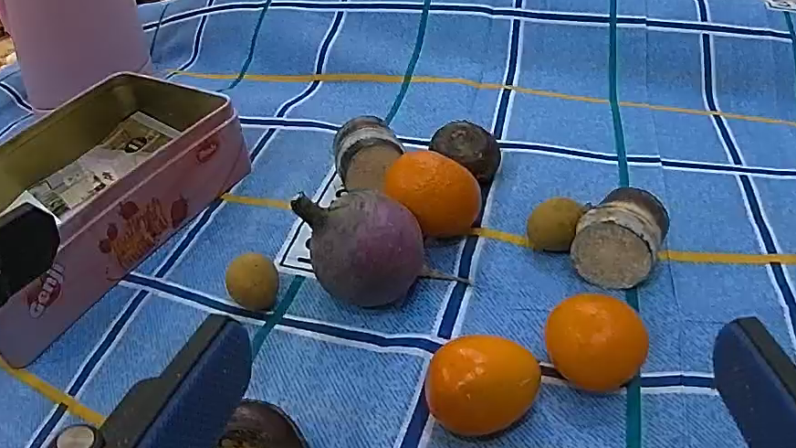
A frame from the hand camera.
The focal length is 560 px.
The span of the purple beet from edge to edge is 0.047 m.
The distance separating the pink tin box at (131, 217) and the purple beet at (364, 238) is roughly 0.140 m.
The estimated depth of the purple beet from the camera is 0.217 m.
